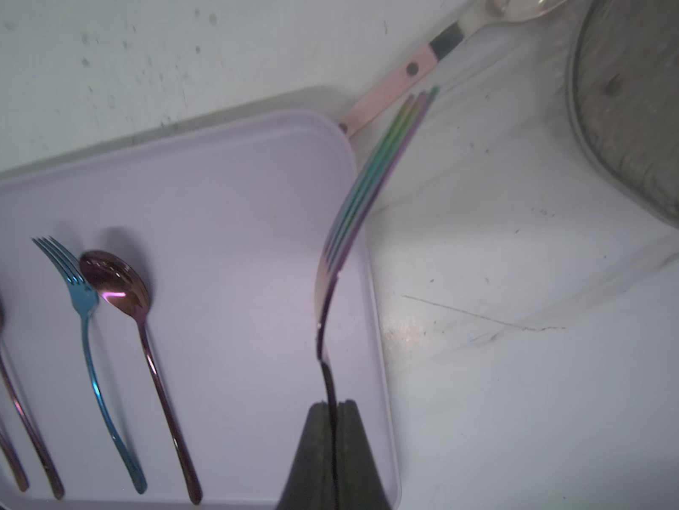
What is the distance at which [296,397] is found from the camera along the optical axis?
203 millimetres

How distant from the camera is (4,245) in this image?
0.21 m

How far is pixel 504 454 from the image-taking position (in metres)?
0.20

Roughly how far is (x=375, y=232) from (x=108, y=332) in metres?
0.21

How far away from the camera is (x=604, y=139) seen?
15.0 centimetres

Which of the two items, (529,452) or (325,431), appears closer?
(325,431)

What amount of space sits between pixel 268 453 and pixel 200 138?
8.47 inches

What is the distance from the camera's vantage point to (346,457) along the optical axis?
69 mm

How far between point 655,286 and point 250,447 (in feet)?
0.92

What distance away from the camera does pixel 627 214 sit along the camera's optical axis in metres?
0.16

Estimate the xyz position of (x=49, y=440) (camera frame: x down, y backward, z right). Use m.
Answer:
(0.149, -0.243, -0.251)

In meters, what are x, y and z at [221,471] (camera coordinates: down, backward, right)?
(0.159, -0.225, -0.093)

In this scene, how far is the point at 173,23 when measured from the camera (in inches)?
6.85

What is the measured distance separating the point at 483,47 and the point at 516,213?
0.09 metres

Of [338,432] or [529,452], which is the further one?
[529,452]

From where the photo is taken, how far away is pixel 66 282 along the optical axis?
20.8 centimetres

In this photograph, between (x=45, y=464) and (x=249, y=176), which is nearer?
(x=249, y=176)

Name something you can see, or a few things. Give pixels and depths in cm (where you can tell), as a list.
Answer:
- rainbow fork [361,199]
- pink-handled spoon [386,94]: 16.3 cm
